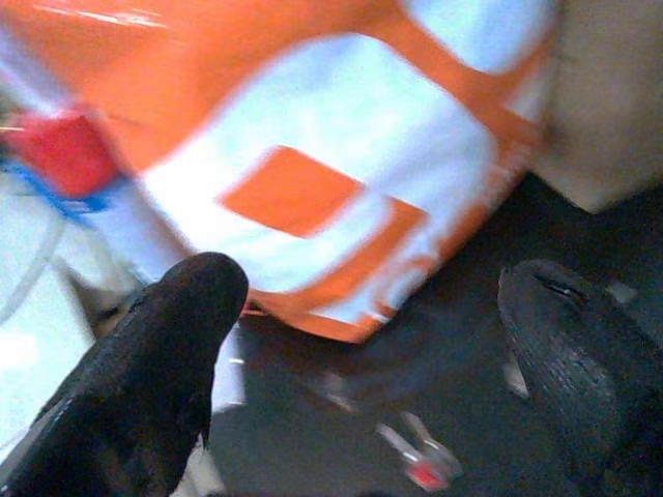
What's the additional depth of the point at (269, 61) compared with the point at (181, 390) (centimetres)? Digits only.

11.6

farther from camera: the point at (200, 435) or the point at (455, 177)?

point at (455, 177)

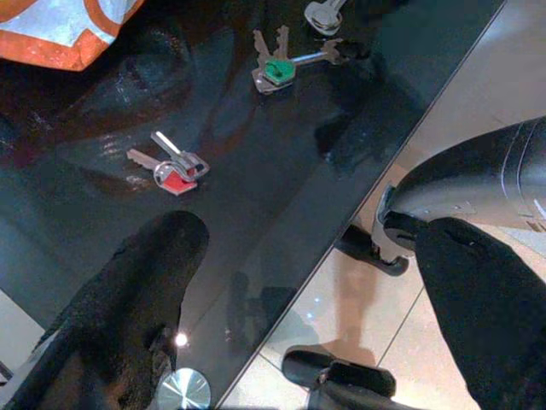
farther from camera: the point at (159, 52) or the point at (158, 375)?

point at (159, 52)

